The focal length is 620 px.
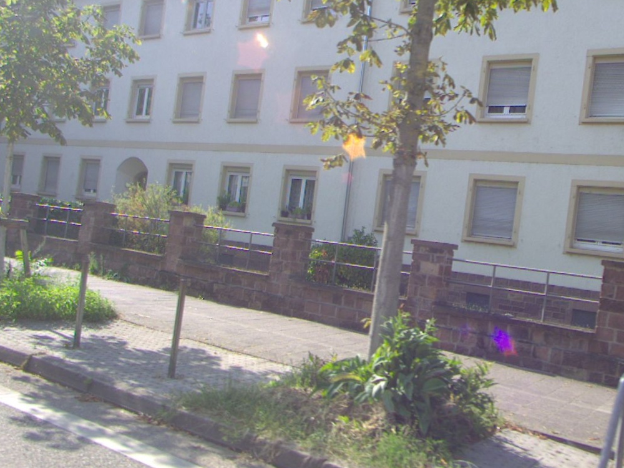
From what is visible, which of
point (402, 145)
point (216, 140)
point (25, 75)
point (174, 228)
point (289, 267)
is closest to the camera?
point (402, 145)

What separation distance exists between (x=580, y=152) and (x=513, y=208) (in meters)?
2.08

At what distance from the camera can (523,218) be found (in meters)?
14.6

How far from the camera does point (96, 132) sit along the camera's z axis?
84.6ft

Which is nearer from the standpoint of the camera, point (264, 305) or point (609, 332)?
point (609, 332)

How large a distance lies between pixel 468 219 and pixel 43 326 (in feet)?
34.3

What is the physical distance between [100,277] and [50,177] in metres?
15.4

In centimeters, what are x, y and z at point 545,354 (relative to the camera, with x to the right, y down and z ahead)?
(320, 159, 806)

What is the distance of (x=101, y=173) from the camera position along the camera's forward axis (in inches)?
1001

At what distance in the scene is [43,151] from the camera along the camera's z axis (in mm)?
28051

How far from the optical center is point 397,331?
4938 millimetres

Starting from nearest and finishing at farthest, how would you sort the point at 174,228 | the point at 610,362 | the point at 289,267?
the point at 610,362 < the point at 289,267 < the point at 174,228

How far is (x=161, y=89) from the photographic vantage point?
2358 centimetres

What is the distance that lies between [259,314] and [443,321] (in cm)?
337

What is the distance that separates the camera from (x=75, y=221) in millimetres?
18762

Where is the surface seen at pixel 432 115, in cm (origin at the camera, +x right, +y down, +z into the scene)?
(105, -99, 526)

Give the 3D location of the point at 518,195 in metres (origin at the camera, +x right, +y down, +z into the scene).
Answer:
(5.09, -0.93, 14.67)

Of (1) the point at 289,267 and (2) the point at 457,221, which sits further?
(2) the point at 457,221

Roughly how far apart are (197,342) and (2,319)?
2.32m

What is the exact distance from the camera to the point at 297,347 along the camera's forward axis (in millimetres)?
8124

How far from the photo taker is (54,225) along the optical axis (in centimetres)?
1834

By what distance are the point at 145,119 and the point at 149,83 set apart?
4.75ft

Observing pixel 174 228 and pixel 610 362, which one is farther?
pixel 174 228
